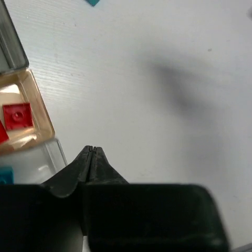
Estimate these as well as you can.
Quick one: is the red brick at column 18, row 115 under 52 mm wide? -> yes
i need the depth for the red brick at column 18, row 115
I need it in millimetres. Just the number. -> 253
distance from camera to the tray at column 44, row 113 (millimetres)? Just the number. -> 227
